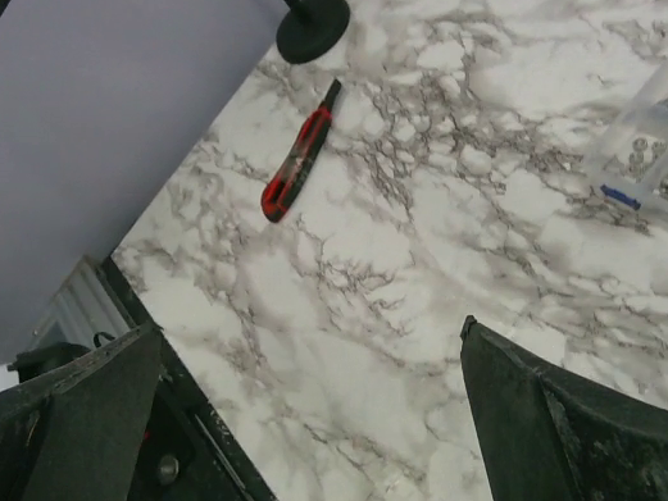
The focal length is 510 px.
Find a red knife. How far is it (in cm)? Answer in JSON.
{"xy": [299, 150], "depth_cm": 58.3}
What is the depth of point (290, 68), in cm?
67.1
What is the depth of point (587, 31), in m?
0.472
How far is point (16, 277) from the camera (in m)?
0.698
